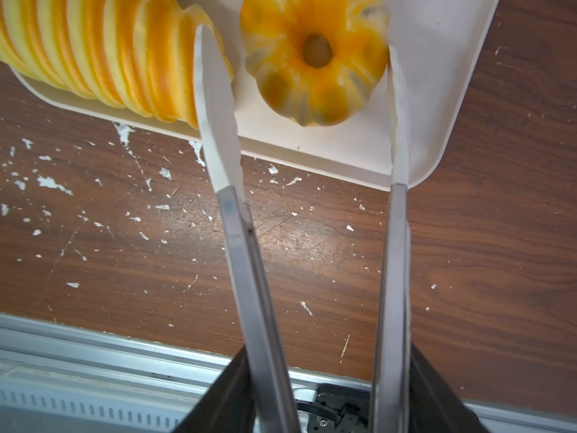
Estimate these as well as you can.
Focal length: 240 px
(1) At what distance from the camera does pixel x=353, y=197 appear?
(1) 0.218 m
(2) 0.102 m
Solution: (1)
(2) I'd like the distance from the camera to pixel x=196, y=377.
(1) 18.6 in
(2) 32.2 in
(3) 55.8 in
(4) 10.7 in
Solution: (4)
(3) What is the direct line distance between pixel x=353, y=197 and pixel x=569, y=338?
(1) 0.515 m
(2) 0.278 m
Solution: (2)
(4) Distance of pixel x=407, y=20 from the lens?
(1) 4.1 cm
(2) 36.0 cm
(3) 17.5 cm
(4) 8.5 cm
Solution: (3)
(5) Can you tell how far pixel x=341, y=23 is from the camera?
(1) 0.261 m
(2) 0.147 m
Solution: (2)
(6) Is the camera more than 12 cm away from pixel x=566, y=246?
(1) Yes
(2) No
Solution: (1)
